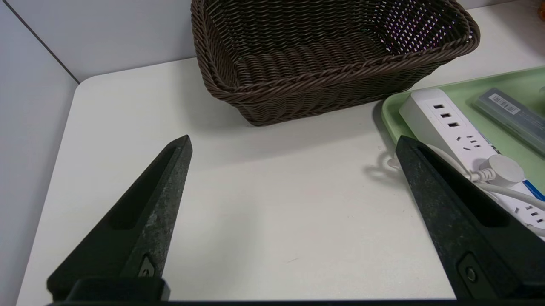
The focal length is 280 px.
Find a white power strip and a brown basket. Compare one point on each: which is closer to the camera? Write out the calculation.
White power strip: at (441, 128), depth ≈ 29.6 cm
Brown basket: at (301, 58), depth ≈ 41.2 cm
Comparison: 29.6 < 41.2
Closer: white power strip
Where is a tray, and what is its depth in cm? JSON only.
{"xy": [521, 83], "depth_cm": 36.4}
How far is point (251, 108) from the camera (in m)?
0.299
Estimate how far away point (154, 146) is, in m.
0.360
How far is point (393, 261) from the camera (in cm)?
26.5
